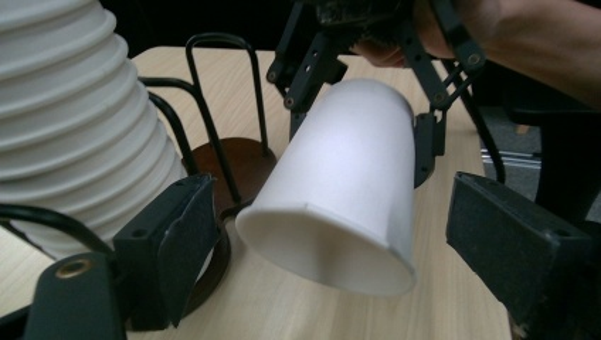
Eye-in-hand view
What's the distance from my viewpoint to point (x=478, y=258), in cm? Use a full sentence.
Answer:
Point (x=478, y=258) appears at a camera distance of 7.5 centimeters.
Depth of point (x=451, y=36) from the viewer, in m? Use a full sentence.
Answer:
Relative to the camera, point (x=451, y=36) sits at a depth of 0.143 meters.
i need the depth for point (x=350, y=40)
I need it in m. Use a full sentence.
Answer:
Point (x=350, y=40) appears at a camera distance of 0.178 meters.
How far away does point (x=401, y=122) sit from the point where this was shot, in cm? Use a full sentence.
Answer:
From the lens, point (x=401, y=122) is about 15.2 centimeters away.
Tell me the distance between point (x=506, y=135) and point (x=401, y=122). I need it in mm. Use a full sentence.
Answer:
As the crow flies, point (x=506, y=135) to point (x=401, y=122) is 1343 millimeters.
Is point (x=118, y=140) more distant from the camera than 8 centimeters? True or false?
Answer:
True
